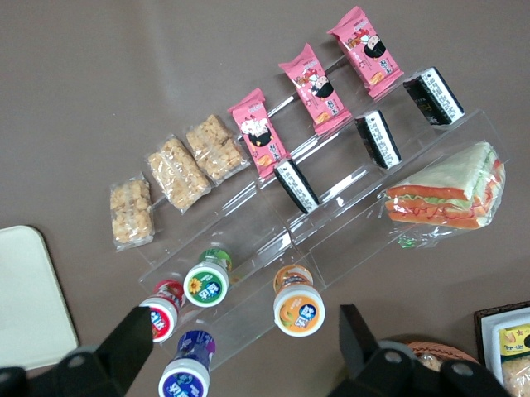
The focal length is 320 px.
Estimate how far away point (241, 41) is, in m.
0.516
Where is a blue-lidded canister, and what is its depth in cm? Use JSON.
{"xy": [185, 378], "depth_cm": 35.1}
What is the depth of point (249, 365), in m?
0.601
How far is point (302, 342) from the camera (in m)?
0.594
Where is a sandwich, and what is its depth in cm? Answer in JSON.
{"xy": [457, 192], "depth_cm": 30.1}
